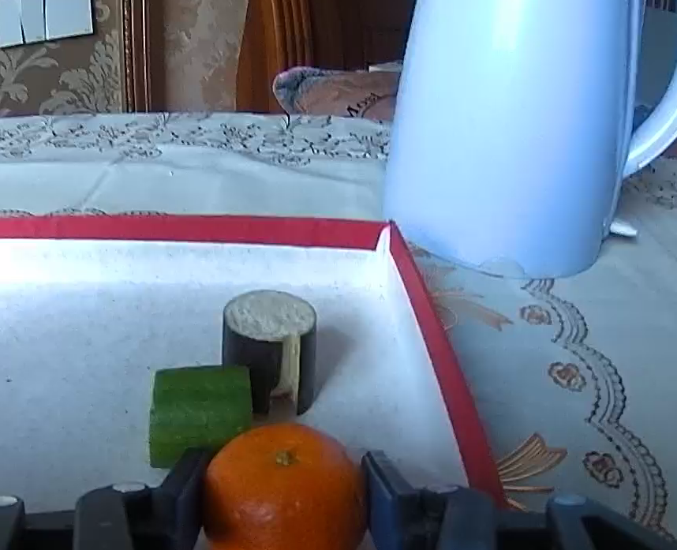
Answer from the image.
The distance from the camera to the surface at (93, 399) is 208 mm.
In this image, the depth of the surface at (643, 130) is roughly 348 mm.
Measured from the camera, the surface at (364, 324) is 265 mm away.
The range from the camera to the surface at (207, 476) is 123 mm.
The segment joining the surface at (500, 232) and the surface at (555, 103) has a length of 81 mm.
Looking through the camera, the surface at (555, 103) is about 302 mm away.
